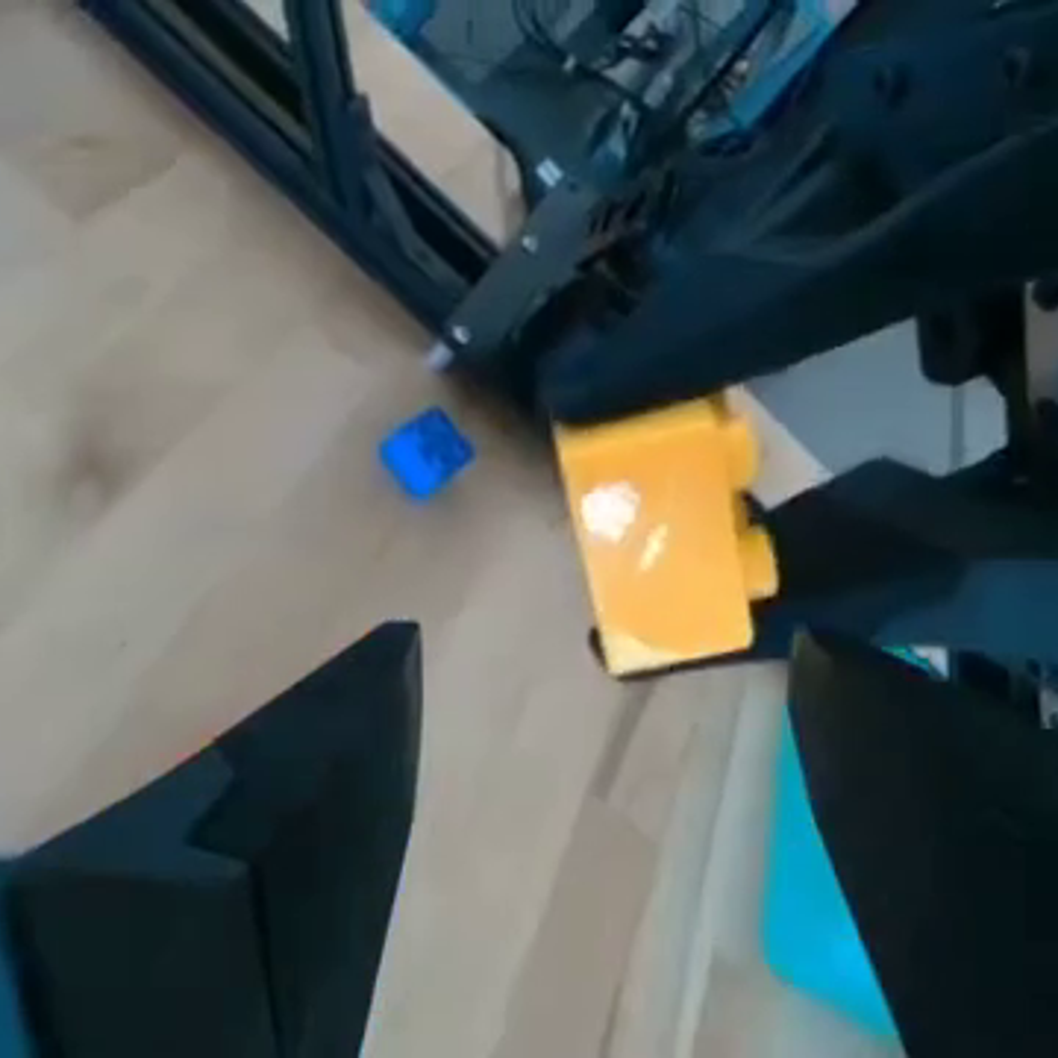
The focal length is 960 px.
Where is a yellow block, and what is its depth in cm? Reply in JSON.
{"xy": [659, 468], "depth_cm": 12.1}
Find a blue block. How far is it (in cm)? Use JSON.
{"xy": [424, 451], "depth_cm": 44.7}
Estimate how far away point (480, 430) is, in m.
0.506
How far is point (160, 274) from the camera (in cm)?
42.1
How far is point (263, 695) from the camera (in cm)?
36.6
